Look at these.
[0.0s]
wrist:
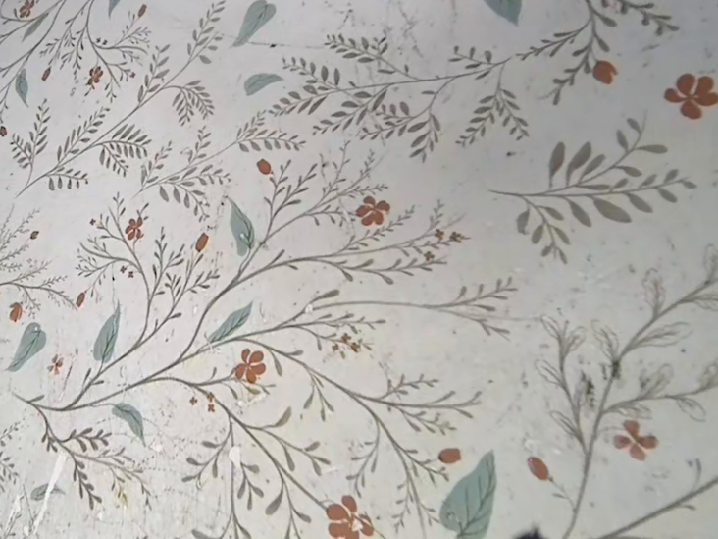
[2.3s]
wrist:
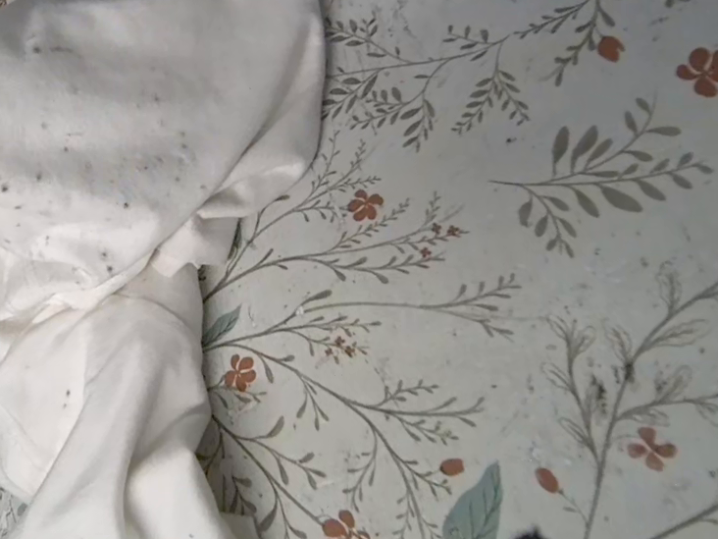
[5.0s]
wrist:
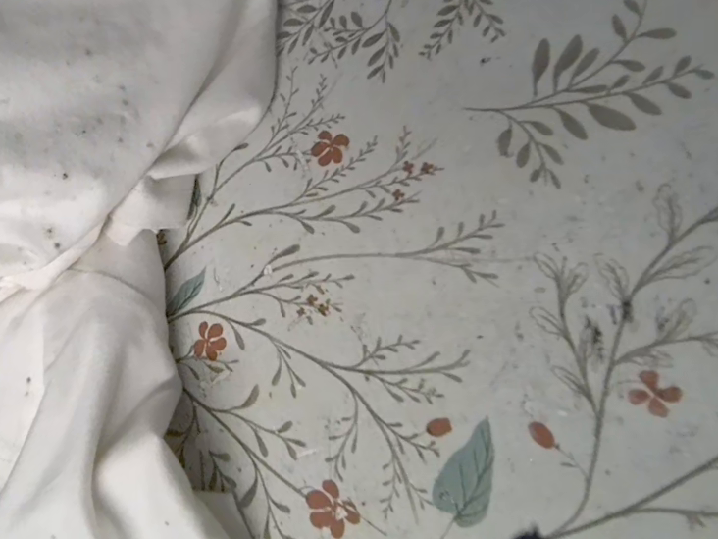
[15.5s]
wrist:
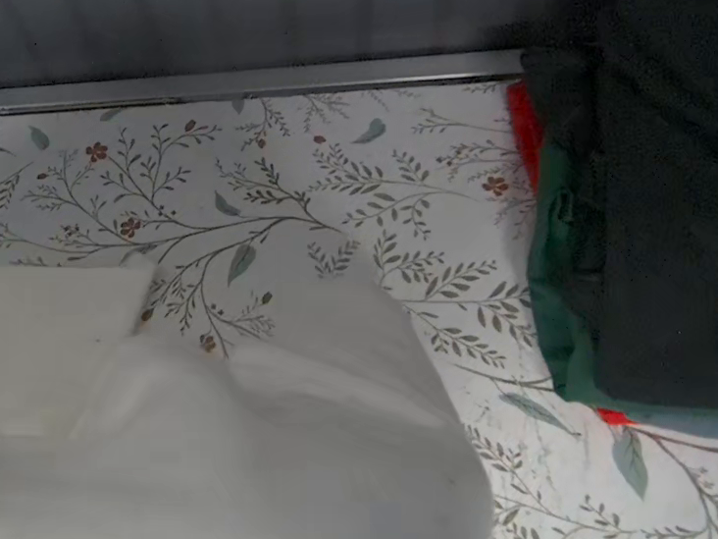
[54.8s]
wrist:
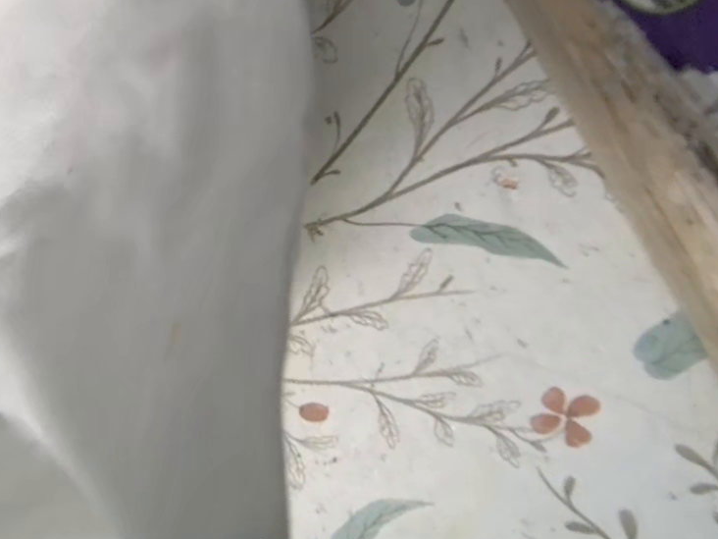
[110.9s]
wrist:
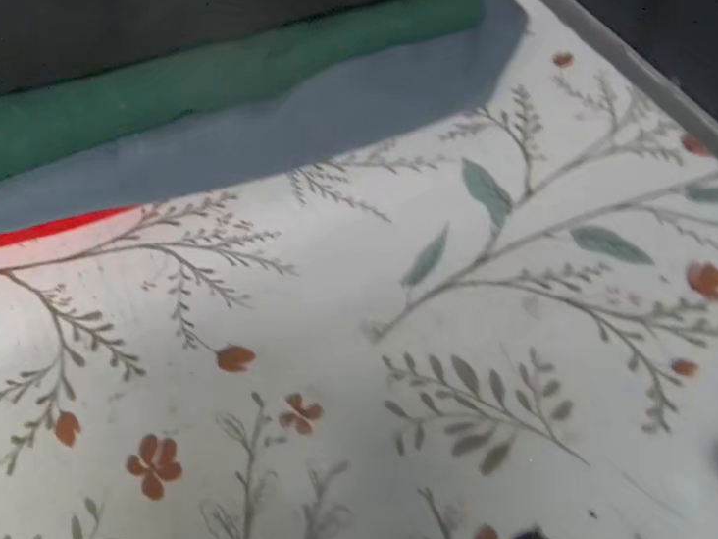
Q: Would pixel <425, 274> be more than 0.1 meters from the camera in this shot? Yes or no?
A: Yes
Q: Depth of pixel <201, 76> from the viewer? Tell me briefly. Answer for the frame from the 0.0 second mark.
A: Approximately 0.372 meters.
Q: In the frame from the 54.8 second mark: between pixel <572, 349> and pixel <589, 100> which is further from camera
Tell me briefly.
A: Pixel <572, 349>, I'd say.
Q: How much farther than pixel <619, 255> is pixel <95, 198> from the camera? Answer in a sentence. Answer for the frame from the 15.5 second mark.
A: My estimate is 0.099 meters.
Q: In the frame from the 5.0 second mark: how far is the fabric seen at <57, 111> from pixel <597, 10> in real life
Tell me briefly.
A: Around 0.191 meters, point to point.
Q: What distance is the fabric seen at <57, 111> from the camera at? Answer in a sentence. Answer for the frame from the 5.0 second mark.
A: It's 0.229 meters away.
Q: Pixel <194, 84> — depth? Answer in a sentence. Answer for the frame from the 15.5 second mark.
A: Pixel <194, 84> sits about 0.535 meters away.
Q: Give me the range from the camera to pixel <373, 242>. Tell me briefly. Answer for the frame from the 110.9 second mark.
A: Maybe 0.238 meters.
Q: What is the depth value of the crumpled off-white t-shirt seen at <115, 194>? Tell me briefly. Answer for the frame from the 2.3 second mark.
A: Depth: 0.268 meters.
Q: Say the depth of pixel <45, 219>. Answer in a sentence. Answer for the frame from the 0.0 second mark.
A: I'd estimate 0.383 meters.
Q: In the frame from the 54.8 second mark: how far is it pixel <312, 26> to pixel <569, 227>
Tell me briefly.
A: Straight line: 0.077 meters.
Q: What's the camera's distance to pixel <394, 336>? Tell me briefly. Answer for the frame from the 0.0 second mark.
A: Somewhere near 0.305 meters.
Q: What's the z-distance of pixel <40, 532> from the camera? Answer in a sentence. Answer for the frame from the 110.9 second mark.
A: It's about 0.182 meters away.
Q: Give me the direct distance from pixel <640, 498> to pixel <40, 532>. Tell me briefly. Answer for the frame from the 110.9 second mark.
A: Close to 0.161 meters.
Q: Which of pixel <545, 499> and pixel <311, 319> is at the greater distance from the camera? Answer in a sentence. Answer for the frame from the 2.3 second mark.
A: Pixel <311, 319>, it's more distant.
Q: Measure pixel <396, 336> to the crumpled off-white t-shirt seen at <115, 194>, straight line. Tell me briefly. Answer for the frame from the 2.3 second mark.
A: About 0.130 meters, straight-line.
